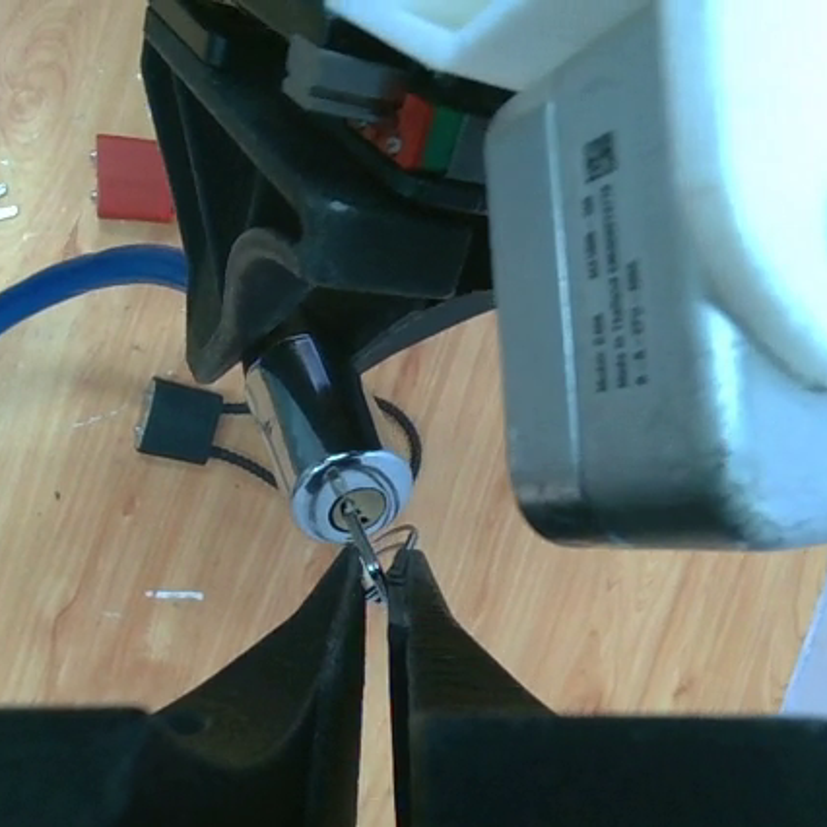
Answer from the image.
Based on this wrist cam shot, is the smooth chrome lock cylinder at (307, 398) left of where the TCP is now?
yes

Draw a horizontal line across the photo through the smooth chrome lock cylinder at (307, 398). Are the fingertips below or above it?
below

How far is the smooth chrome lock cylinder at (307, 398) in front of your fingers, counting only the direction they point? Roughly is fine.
about 4 cm

